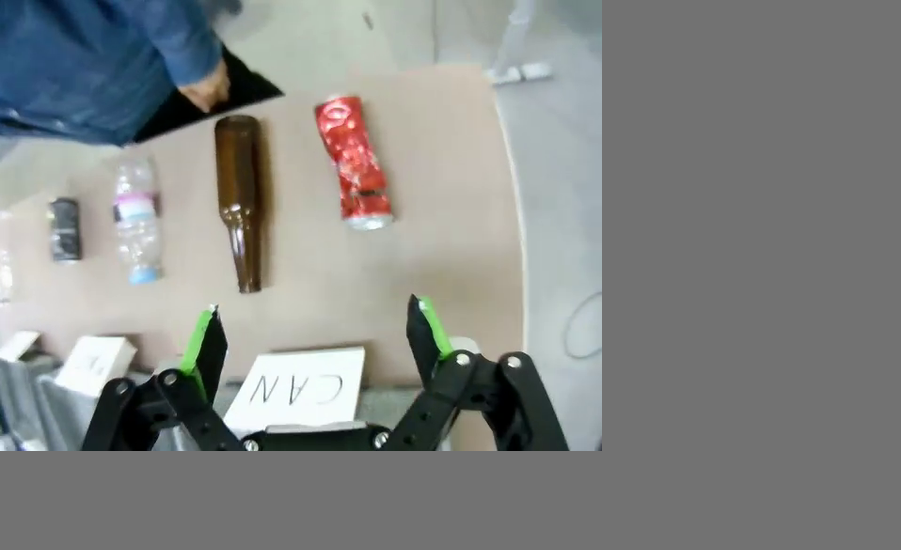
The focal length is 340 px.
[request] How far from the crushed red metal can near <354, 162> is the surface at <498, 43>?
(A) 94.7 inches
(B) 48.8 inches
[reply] (B)
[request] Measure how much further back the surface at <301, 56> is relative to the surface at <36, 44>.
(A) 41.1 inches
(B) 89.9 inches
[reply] (A)
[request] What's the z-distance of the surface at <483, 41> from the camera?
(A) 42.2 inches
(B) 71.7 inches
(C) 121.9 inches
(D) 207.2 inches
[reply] (A)
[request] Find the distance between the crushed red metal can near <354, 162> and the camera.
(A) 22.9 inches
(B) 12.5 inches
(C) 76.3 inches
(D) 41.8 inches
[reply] (B)
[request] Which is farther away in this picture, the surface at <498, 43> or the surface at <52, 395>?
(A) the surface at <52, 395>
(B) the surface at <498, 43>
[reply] (B)
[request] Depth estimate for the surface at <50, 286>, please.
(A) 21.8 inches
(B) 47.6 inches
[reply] (A)
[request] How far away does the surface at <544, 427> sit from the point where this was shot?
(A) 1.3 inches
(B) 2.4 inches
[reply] (B)
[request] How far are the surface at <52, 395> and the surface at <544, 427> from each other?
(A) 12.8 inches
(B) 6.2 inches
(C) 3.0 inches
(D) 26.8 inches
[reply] (D)
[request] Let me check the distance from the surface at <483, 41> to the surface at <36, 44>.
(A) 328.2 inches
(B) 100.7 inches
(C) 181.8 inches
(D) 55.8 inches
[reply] (D)
